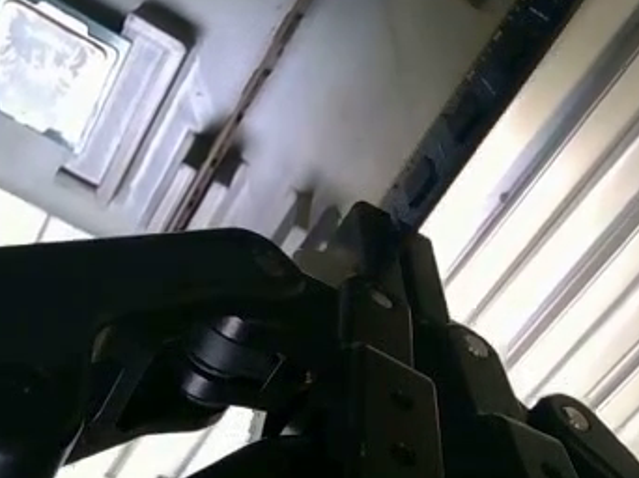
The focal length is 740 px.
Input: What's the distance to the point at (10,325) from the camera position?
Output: Approx. 79 millimeters.
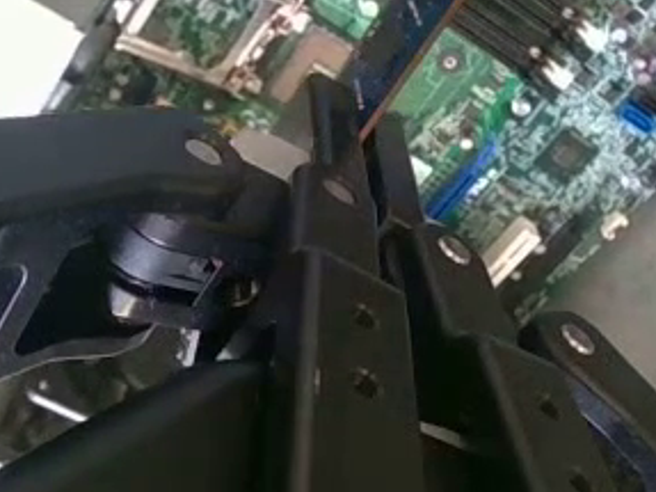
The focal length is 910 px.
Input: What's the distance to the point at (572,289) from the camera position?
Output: Approx. 445 millimeters.
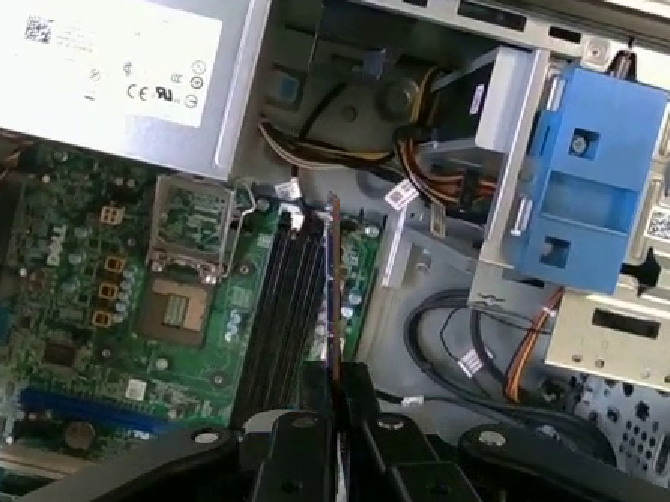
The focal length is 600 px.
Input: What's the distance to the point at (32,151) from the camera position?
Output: Approx. 350 millimeters.
